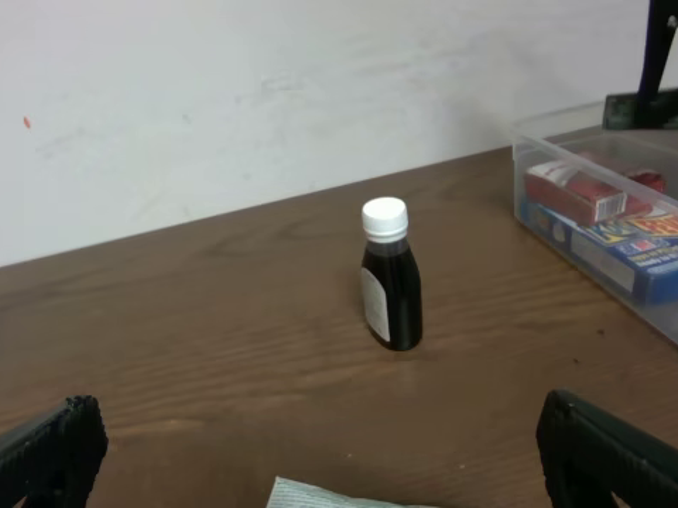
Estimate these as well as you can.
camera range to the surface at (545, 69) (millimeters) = 626
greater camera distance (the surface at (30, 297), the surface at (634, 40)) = surface at (634, 40)
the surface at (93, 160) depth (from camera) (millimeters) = 535
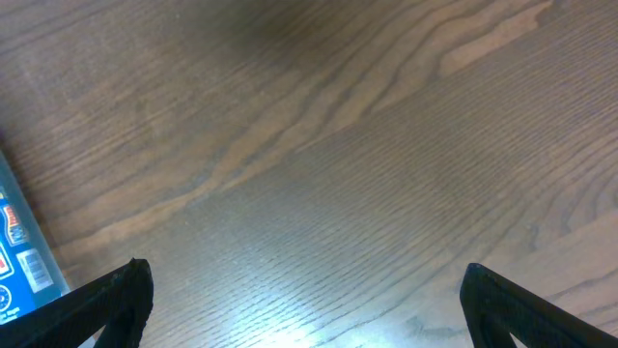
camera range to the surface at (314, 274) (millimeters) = 281
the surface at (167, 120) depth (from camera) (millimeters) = 277
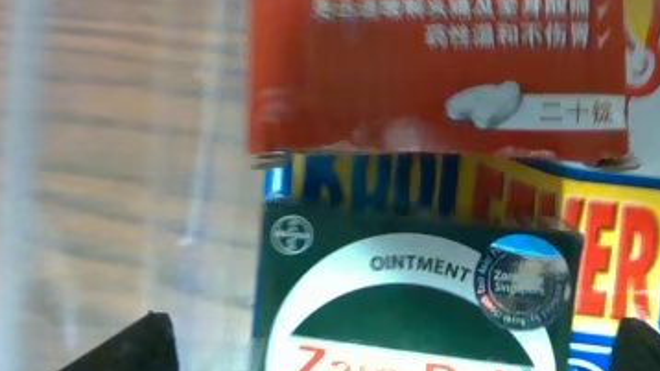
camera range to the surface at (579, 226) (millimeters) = 133
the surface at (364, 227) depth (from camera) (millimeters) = 115
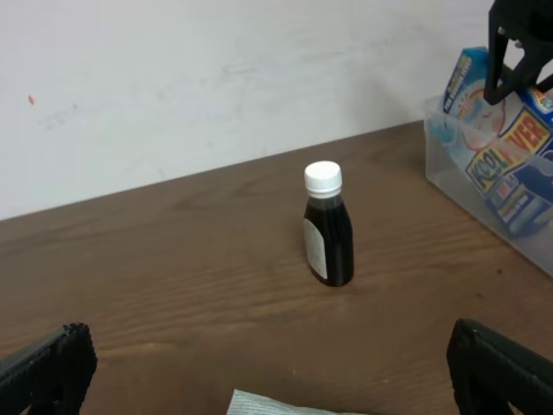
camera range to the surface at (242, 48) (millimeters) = 538
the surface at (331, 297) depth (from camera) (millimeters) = 337
